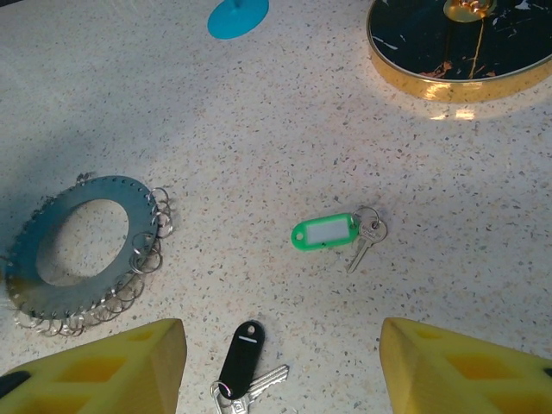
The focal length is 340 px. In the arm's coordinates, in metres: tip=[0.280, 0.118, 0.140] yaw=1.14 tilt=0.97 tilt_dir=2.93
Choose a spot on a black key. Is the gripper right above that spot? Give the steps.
Black key: at (241, 358)
Spot straight below the gripper: (348, 360)
Gap right in the image ≈ -0.067 m
Gap up in the image ≈ 0.003 m
Image right, in the arm's axes = (cos(yaw), sin(yaw)) = (cos(1.14), sin(1.14)) = (0.418, 0.909)
Image up, in the arm's axes = (-sin(yaw), cos(yaw)) = (-0.909, 0.418)
Move = gap right × image right + gap up × image up = -0.067 × (0.418, 0.909) + 0.003 × (-0.909, 0.418) = (-0.031, -0.060) m
Target = tip + move = (0.280, 0.118) + (-0.031, -0.060) = (0.249, 0.058) m
Distance to move = √((-0.031)² + (-0.060)²) = 0.068 m
Lined up (within 0.02 m)? 0.068 ≥ 0.02, so no
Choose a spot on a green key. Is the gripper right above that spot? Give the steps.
Green key: at (332, 233)
Spot straight below the gripper: (348, 360)
Gap right in the image ≈ -0.002 m
Gap up in the image ≈ 0.083 m
Image right, in the arm's axes = (cos(yaw), sin(yaw)) = (cos(1.14), sin(1.14)) = (0.418, 0.909)
Image up, in the arm's axes = (-sin(yaw), cos(yaw)) = (-0.909, 0.418)
Move = gap right × image right + gap up × image up = -0.002 × (0.418, 0.909) + 0.083 × (-0.909, 0.418) = (-0.076, 0.033) m
Target = tip + move = (0.280, 0.118) + (-0.076, 0.033) = (0.204, 0.151) m
Distance to move = √((-0.076)² + 0.033²) = 0.083 m
Lined up (within 0.02 m)? 0.083 ≥ 0.02, so no
